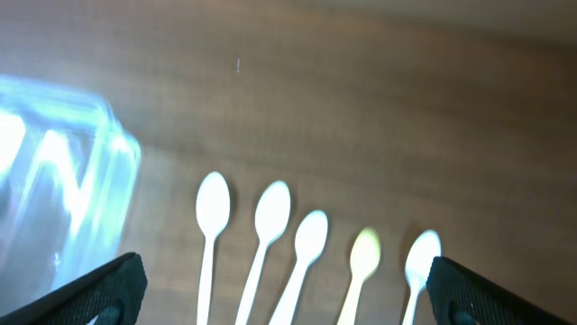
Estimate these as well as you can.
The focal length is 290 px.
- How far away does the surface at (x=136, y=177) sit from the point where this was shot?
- 33.8 cm
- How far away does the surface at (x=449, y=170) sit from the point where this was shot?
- 37.3 cm
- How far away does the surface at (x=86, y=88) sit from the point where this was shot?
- 35.6 cm
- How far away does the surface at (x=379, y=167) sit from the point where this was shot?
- 36.6 cm
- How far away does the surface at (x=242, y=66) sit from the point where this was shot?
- 37.9 cm
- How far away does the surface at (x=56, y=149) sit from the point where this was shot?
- 33.6 cm
